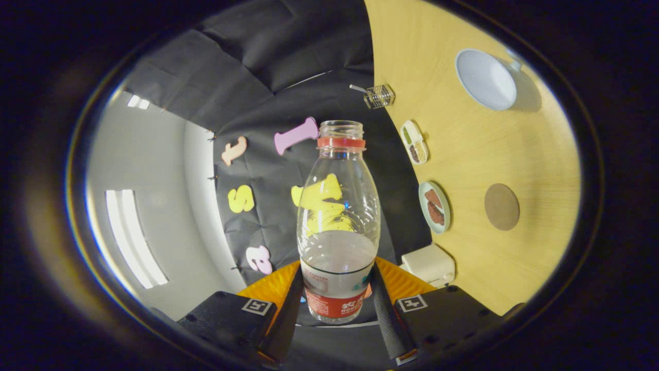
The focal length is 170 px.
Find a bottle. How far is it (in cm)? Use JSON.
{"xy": [340, 201], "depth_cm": 9.5}
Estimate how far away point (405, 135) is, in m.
0.53
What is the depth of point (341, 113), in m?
0.82
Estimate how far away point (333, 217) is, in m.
0.10
